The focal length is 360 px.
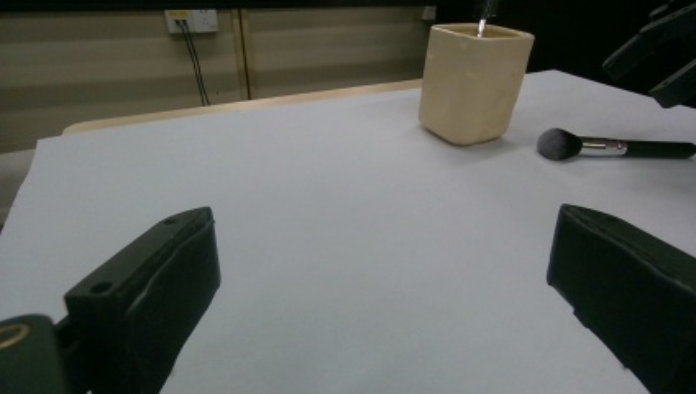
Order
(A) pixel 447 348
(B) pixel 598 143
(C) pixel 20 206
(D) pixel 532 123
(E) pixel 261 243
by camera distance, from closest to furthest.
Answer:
(A) pixel 447 348
(E) pixel 261 243
(C) pixel 20 206
(B) pixel 598 143
(D) pixel 532 123

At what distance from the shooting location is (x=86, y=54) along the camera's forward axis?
1166 millimetres

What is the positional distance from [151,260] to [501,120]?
1.235 ft

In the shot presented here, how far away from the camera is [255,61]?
1.472m

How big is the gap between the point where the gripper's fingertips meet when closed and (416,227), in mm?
156

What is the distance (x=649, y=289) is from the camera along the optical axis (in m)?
0.067

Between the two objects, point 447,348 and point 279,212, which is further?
point 279,212

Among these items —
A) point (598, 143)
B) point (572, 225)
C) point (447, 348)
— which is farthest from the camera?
point (598, 143)

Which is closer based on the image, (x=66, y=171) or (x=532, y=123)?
(x=66, y=171)

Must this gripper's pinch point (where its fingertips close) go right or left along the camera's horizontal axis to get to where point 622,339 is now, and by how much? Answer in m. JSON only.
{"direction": "right", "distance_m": 0.048}

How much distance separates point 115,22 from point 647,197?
145.5 centimetres

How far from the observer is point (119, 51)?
1.207m

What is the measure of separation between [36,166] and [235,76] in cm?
124.7

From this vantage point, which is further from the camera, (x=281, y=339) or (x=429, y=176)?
(x=429, y=176)

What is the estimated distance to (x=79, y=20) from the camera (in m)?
1.116

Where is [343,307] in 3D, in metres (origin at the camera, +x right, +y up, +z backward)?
(-0.003, -0.062, -0.201)

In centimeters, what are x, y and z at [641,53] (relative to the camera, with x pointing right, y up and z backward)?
(29.7, 14.7, -36.0)

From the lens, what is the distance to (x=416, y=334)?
18.9cm

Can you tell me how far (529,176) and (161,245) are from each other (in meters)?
0.333

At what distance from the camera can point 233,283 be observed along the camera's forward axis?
8.39 inches

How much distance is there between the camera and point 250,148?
35.7 centimetres

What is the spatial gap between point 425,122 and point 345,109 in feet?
0.359

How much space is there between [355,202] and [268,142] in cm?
13.7

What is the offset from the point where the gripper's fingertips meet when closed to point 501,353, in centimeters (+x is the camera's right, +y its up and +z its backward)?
(6.9, -7.3, -6.8)

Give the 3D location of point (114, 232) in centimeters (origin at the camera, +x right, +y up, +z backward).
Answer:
(-16.4, -2.4, -24.7)

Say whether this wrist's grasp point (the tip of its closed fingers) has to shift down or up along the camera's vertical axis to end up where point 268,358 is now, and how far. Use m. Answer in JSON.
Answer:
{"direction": "down", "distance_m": 0.072}

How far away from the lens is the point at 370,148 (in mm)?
367
